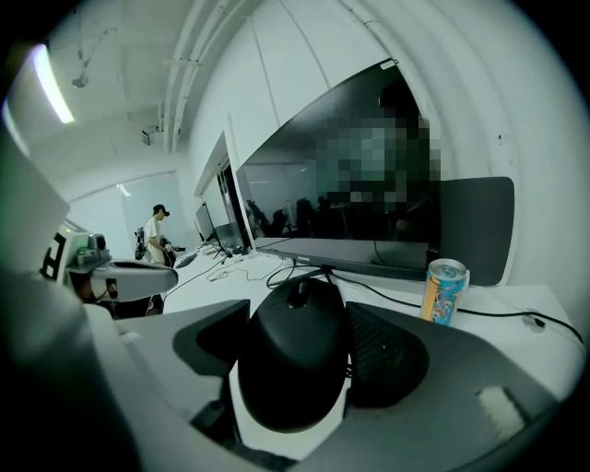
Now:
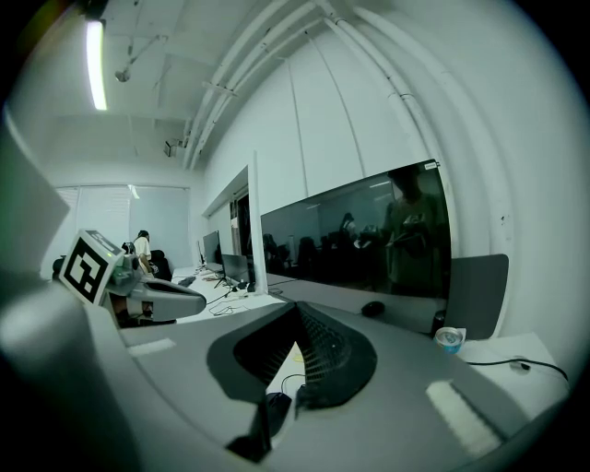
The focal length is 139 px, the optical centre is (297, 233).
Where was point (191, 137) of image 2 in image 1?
[165, 119]
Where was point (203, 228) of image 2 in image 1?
[197, 207]
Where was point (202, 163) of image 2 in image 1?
[183, 143]
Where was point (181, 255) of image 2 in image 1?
[182, 238]
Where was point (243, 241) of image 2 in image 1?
[237, 210]
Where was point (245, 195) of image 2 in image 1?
[229, 163]
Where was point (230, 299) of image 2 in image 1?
[227, 265]
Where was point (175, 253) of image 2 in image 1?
[176, 236]
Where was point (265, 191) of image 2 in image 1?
[243, 150]
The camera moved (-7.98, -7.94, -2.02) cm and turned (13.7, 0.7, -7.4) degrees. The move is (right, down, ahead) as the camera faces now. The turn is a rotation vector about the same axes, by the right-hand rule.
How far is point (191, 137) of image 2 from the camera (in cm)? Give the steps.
Match in image 1: (165, 119)
Lens distortion: too large to triangulate
Depth ≈ 157.9 cm
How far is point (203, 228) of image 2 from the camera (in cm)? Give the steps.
Match in image 1: (197, 207)
Lens distortion: too large to triangulate
Depth ≈ 262.5 cm
